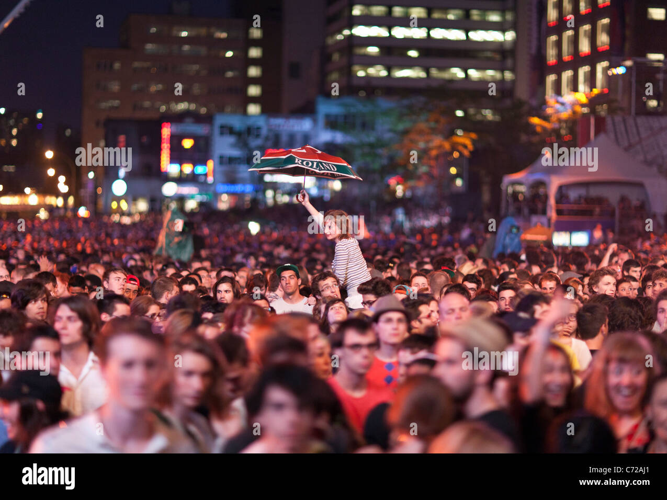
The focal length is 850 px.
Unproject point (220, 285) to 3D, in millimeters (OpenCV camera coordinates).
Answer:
(-1256, 392, 9504)

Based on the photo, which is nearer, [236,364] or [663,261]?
[236,364]

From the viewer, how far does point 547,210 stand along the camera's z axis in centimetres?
2837

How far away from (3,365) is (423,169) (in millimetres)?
56803

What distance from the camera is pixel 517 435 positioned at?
4.19m

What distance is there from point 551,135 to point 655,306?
46.1 meters

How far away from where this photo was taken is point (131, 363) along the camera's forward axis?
13.8 ft

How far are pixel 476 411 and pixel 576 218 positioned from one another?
25.9m

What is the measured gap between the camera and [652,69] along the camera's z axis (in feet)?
165

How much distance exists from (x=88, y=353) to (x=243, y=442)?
2039 millimetres

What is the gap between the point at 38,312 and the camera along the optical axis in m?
8.01

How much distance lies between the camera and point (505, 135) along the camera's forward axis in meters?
55.4

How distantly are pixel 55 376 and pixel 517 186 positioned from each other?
5052 cm

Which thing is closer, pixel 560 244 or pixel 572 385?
pixel 572 385

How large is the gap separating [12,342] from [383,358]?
2562 mm

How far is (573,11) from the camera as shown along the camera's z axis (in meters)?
69.1

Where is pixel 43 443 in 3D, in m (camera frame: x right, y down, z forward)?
(-1.46, 0.98, 4.32)

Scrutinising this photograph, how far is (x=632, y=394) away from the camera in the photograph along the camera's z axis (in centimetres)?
468

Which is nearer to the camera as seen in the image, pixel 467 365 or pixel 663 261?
pixel 467 365

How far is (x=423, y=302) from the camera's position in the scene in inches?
321

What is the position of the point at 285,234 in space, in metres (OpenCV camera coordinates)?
(-1.63, -0.53, 29.35)
